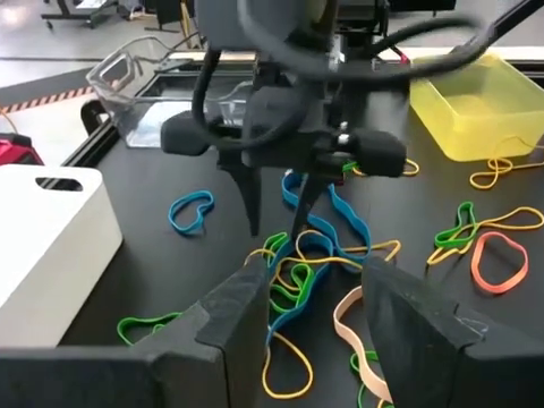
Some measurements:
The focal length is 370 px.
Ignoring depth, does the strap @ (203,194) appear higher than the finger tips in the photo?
yes

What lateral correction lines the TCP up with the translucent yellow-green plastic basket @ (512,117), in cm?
24.8 cm to the right

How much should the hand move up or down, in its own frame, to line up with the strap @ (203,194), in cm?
8.1 cm down

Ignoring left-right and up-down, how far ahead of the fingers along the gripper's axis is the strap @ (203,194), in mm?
approx. 325 mm

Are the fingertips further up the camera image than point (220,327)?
yes

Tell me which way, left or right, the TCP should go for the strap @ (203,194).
left

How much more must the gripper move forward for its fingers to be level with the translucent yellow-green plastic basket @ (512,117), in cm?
approx. 32.7 cm

